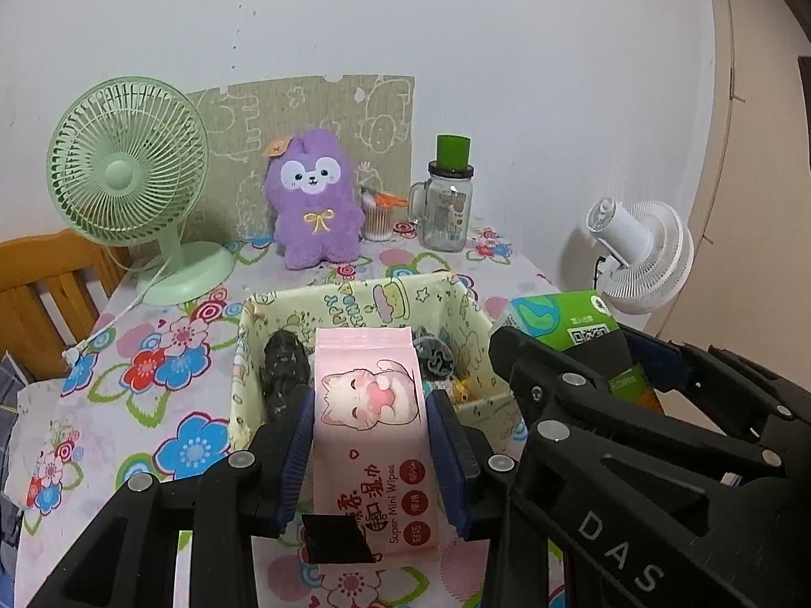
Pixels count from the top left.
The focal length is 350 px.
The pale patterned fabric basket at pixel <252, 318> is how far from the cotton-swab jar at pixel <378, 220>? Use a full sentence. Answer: The pale patterned fabric basket at pixel <252, 318> lies at a distance from the cotton-swab jar at pixel <378, 220> of about 34.7 cm.
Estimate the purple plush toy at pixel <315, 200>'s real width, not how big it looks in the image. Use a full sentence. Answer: The breadth of the purple plush toy at pixel <315, 200> is about 13.6 cm.
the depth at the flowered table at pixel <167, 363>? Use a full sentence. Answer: The camera depth at the flowered table at pixel <167, 363> is 35.6 cm.
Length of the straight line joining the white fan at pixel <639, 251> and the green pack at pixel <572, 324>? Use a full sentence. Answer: The segment joining the white fan at pixel <639, 251> and the green pack at pixel <572, 324> has a length of 72.2 cm.
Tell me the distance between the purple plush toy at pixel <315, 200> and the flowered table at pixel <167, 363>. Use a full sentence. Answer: The flowered table at pixel <167, 363> lies at a distance from the purple plush toy at pixel <315, 200> of about 30.1 cm.
